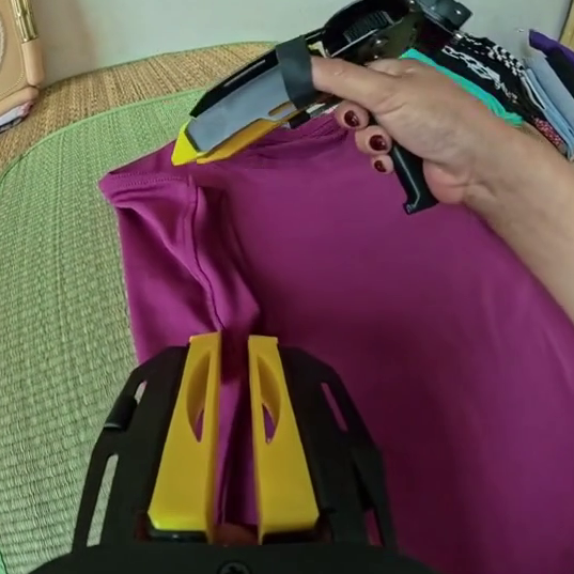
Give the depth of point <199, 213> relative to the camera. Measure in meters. 0.267 meters
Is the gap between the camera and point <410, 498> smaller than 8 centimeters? No
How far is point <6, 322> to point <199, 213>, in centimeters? 20.5 centimeters
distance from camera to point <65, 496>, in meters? 0.131 meters
